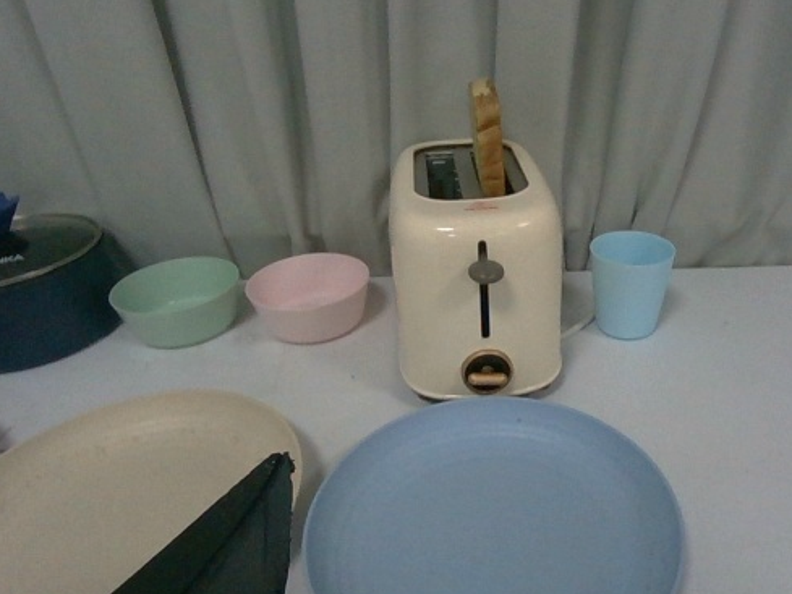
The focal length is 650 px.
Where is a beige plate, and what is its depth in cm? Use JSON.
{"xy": [63, 515], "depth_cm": 42.6}
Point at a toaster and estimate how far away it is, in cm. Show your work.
Position in the image: (473, 256)
Edges: (392, 273), (563, 262)
Size in pixels = √((563 − 392)² + (273 − 262)²) = 171 px
Actual size ≈ 12.9 cm
Depth = focal length × actual size ÷ size in pixels = 650 × 12.9 ÷ 171 = 49.0 cm
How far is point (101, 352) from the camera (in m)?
0.609
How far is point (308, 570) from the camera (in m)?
0.362
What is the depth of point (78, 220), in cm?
64.4
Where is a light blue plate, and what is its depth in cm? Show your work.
Position in the image: (493, 543)
Edges: (305, 545), (682, 545)
Size in pixels = 682 − 305 = 377 px
Actual size ≈ 22.2 cm
Depth = focal length × actual size ÷ size in pixels = 650 × 22.2 ÷ 377 = 38.3 cm
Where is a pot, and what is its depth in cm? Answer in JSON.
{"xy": [34, 280], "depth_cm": 55.2}
